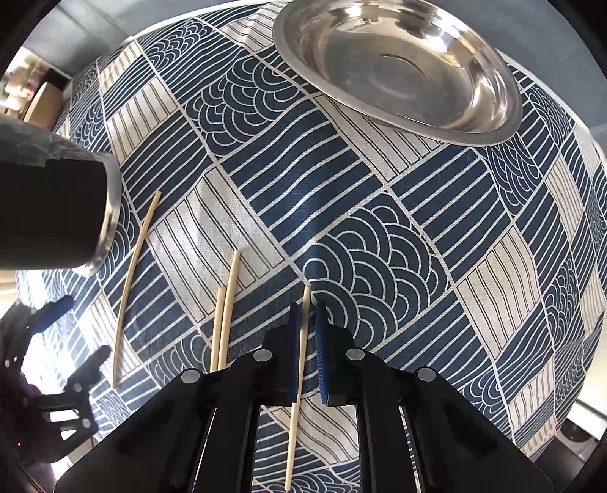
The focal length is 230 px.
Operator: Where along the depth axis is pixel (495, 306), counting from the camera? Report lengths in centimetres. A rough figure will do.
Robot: 12 cm
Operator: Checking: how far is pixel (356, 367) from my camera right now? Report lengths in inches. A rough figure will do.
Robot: 3 in
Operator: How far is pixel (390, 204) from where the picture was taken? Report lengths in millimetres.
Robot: 126 mm
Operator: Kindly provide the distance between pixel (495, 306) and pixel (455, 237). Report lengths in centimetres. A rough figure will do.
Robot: 6 cm
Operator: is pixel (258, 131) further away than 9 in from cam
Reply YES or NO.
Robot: NO
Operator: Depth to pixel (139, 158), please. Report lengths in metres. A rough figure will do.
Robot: 0.14 m
